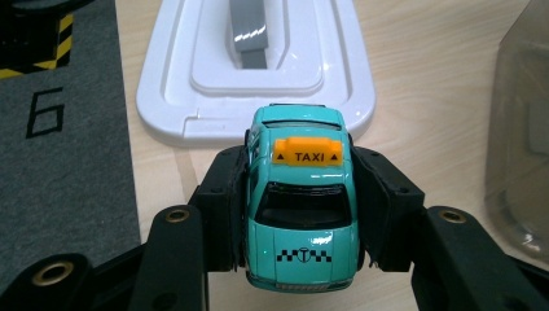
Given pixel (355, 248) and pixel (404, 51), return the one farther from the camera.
pixel (404, 51)
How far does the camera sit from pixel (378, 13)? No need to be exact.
263 mm
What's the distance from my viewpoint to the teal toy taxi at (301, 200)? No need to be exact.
87 mm
